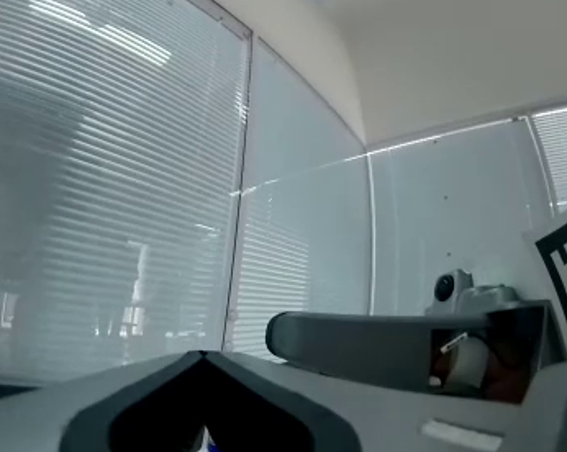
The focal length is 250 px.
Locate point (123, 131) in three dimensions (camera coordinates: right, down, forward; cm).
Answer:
(-33.2, -21.4, 43.9)

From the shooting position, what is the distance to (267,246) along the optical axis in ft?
2.510

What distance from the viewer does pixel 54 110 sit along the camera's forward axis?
0.318 meters

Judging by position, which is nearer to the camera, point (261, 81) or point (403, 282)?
point (261, 81)

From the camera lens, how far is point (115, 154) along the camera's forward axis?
42.2 centimetres

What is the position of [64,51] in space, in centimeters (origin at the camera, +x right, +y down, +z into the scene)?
(-43.0, -39.5, 32.6)

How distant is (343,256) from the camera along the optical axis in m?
1.190

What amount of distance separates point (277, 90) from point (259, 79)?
0.331ft

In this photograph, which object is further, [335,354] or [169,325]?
[169,325]

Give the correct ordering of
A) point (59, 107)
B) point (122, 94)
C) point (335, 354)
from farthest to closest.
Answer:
1. point (122, 94)
2. point (59, 107)
3. point (335, 354)

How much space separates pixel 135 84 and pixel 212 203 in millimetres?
358

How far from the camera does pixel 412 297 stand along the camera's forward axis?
4.352 feet

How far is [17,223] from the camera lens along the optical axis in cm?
25.9

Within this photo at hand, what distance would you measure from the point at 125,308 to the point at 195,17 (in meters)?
0.899

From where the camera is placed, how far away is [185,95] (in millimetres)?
584

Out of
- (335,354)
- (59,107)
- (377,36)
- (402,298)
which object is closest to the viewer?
(335,354)

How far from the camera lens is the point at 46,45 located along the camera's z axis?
0.957ft

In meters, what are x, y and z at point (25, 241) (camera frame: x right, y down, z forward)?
(-0.428, 0.024, 0.269)

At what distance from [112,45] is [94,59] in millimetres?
73

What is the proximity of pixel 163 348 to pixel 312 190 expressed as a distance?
30.88 inches

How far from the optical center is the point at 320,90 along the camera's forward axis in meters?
1.229

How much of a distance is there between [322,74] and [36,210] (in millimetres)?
1437

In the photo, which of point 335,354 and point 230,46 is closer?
point 335,354
